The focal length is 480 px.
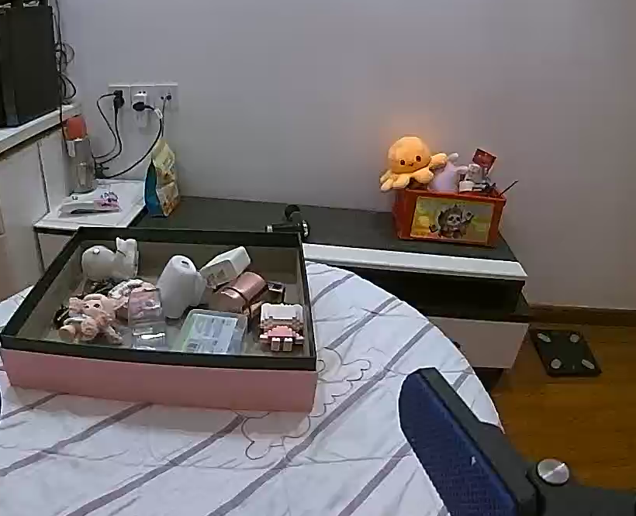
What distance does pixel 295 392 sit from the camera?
15.32 inches

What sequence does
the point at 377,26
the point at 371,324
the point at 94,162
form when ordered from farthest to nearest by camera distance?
the point at 94,162 > the point at 377,26 > the point at 371,324

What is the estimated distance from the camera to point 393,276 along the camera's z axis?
4.277 feet

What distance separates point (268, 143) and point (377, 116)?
0.364 metres

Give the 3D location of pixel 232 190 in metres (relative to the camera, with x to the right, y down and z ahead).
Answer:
(-0.287, -0.229, 1.585)

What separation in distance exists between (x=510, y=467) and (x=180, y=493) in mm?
294

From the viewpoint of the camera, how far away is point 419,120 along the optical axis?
1.473m

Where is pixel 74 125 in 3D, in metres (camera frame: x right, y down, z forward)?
(-0.773, -0.435, 1.356)

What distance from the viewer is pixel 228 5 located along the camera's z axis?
4.283 ft

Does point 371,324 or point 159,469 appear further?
point 371,324

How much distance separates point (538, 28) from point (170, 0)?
1197mm

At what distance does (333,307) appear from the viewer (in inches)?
21.11

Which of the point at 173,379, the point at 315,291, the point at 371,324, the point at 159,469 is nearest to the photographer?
the point at 159,469

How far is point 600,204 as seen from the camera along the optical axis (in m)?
1.579

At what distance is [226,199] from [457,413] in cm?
155.0

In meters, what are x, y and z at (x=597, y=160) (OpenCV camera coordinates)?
(1.046, -0.325, 1.507)

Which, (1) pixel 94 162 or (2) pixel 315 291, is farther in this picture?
(1) pixel 94 162

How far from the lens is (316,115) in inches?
57.91

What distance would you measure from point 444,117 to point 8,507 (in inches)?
59.16

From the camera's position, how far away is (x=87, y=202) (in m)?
1.363

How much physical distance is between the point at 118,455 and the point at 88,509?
57 mm

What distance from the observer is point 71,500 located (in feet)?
0.911
